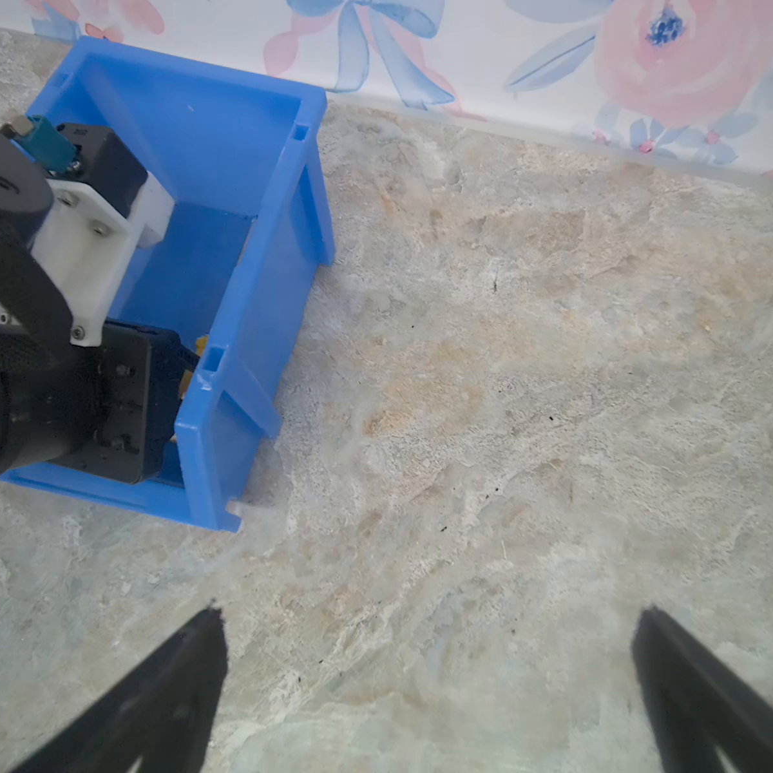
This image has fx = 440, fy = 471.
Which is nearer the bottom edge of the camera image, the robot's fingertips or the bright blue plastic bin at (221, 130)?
the robot's fingertips
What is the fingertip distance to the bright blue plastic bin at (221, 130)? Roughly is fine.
~32 cm
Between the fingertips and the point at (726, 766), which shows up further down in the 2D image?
the point at (726, 766)
